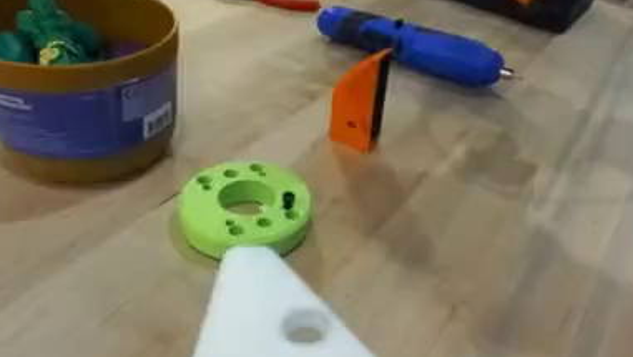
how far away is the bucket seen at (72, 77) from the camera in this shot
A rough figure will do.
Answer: 38 cm
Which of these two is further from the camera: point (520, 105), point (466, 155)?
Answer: point (520, 105)
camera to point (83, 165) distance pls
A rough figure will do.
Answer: 43 cm
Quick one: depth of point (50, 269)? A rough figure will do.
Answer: 38 cm
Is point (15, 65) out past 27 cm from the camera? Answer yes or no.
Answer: yes
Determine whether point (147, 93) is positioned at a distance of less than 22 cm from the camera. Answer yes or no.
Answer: no
